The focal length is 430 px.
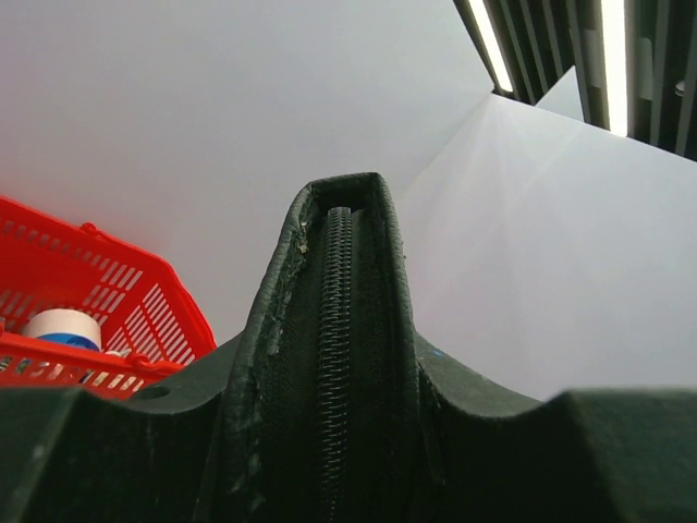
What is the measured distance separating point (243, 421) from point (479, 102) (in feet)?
3.502

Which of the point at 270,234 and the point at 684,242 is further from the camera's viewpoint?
the point at 270,234

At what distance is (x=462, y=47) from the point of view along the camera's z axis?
0.911 m

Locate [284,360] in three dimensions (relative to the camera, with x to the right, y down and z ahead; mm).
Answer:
(-11, 19, 87)

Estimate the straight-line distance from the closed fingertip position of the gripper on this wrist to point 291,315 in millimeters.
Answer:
58

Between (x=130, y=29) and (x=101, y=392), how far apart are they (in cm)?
47.8

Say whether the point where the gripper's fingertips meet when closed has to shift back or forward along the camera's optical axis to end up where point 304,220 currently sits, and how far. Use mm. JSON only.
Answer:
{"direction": "back", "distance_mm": 42}

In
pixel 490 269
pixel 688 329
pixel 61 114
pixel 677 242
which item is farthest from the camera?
pixel 490 269

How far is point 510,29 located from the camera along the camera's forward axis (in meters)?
2.621

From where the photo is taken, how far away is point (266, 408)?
0.081 meters

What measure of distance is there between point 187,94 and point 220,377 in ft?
2.237

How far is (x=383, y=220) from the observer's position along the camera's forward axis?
0.104 m

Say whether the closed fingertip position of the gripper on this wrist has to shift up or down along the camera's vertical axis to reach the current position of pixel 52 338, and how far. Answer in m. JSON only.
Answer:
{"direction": "down", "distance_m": 0.089}

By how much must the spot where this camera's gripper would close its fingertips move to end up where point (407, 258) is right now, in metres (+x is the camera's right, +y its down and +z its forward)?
(0.152, -0.033, 0.802)

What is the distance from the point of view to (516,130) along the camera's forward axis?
905 millimetres

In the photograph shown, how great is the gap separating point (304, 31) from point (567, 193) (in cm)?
55.8

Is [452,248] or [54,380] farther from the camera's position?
[452,248]

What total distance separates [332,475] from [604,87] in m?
2.940

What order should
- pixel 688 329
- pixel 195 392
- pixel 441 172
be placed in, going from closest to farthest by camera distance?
pixel 195 392
pixel 688 329
pixel 441 172

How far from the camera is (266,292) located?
0.301ft

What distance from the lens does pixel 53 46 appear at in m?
0.544

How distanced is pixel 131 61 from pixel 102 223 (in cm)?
25.6

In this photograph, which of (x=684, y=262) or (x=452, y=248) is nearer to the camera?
(x=684, y=262)

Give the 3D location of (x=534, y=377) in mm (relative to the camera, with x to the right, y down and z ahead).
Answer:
(332, 191, 725)

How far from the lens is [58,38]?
542mm

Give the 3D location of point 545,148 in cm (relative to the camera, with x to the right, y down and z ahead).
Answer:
(41.2, -23.5, 85.3)

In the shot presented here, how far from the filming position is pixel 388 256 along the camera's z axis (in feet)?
0.318
